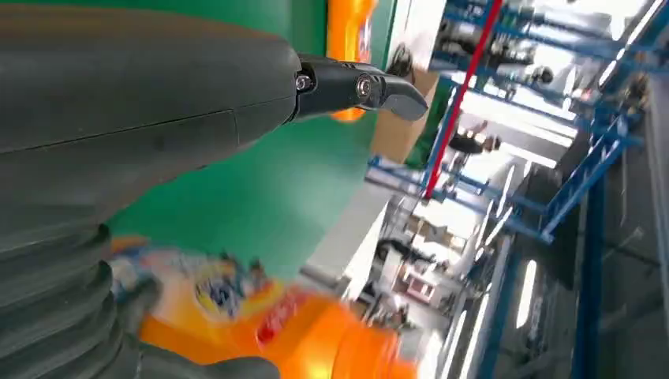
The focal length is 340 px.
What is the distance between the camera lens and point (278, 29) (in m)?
0.424

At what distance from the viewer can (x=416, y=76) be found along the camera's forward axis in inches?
39.41

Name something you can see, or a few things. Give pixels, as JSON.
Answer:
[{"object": "held bottle", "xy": [269, 332]}]

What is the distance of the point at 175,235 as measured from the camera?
16.52 inches
